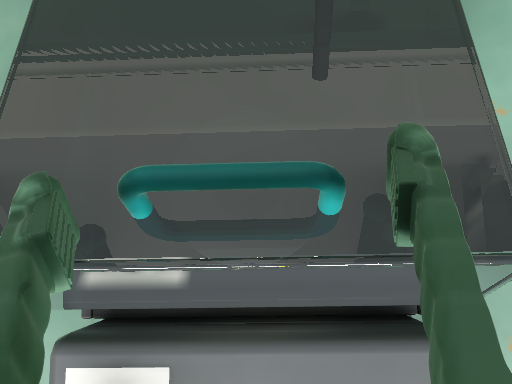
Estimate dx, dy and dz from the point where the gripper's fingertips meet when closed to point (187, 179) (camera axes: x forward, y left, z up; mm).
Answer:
(-17, 13, 1)

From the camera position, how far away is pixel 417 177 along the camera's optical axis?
0.14 m

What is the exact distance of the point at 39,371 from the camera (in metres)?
0.11

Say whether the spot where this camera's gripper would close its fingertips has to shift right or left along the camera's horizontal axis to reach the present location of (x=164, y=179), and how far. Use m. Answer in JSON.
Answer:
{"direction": "left", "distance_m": 0.022}

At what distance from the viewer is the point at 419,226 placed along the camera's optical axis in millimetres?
122

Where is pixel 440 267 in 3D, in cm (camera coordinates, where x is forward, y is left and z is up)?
(10.3, -4.3, -1.8)

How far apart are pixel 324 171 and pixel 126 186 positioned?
0.240 ft

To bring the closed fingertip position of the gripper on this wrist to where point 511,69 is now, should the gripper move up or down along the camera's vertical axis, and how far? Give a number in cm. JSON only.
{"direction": "up", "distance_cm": 11.6}

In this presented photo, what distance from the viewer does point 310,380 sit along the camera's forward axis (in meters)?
0.25

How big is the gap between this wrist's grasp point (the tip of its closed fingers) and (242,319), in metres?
0.16

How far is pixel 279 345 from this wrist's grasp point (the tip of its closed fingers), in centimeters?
12.1

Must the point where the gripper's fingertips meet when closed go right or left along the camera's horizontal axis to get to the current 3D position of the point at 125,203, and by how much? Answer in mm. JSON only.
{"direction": "left", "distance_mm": 40}

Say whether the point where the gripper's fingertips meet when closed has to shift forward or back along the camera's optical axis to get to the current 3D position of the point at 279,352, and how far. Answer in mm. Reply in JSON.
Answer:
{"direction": "forward", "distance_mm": 74}

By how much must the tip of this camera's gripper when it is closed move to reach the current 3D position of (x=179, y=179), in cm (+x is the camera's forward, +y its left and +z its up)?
(-1.7, 1.6, 0.1)

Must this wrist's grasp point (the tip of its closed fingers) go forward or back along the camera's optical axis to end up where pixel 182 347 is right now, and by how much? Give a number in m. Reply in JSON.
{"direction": "forward", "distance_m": 0.078}

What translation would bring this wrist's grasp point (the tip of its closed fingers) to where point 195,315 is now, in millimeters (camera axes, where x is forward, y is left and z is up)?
(127, 30, -89)

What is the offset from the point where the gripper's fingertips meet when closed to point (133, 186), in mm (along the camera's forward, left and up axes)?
(-15, 34, -2)

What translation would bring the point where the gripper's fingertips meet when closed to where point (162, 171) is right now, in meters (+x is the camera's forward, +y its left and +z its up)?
(-0.017, 0.023, 0.004)
